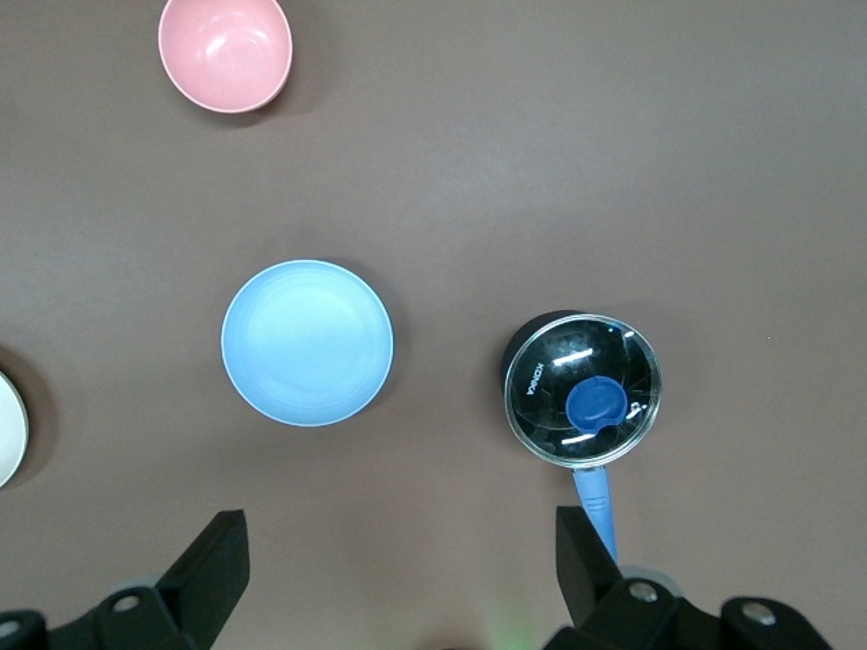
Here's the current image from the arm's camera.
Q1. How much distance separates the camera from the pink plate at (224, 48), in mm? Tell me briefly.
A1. It's 567 mm away.

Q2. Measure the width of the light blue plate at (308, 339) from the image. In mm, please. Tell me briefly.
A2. Probably around 198 mm.

